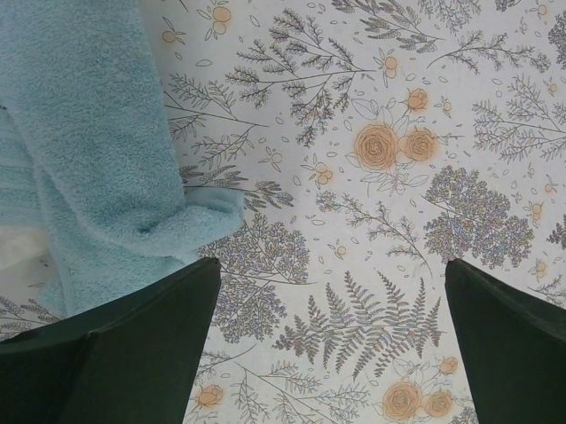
(1) How far in front of the end effector tip, along its axis, is the towel seen at (64, 61)?
[a] 6.5 cm [b] 10.8 cm
Solution: [b]
(2) The towel seen at (64, 61), left or right of the fingertips, and how much?
[a] 14.2 cm to the left [b] 14.2 cm to the right
Solution: [a]
